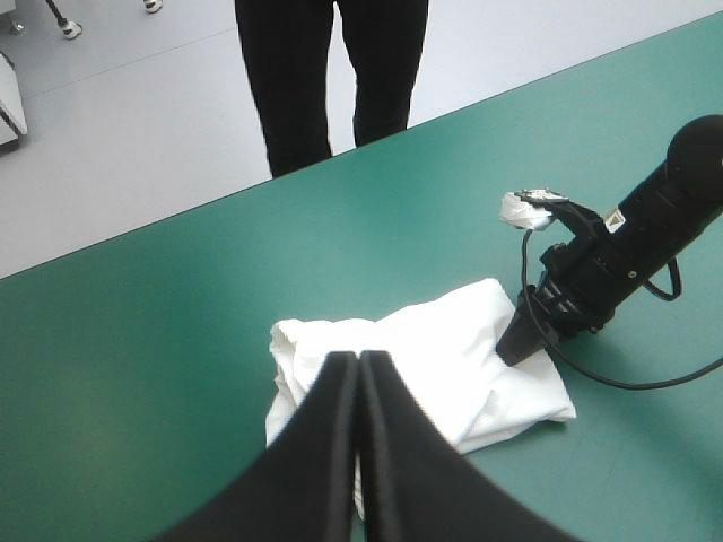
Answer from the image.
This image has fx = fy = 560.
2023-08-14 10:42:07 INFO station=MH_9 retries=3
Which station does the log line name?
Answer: The station is MH_9.
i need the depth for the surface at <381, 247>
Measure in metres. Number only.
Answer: 0.624
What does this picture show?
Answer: A crumpled white cloth lies on a green surface, with a black robotic arm reaching it from the right and dark gripper fingers at the bottom edge.
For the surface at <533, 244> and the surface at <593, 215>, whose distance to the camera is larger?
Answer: surface at <533, 244>
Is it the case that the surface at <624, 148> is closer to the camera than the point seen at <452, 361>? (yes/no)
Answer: No
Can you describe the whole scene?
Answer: A rumpled white cloth rests on a dark green tabletop, and a black robotic arm with a loose cable reaches in from the right to touch it. The blurry dark fingers of the camera's own gripper come up from the bottom edge. Beyond the table, someone in black trousers stands on a pale floor, with a few small wheels visible in the top left corner.
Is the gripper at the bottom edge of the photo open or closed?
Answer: It looks closed.
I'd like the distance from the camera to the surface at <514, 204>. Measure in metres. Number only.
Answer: 0.463
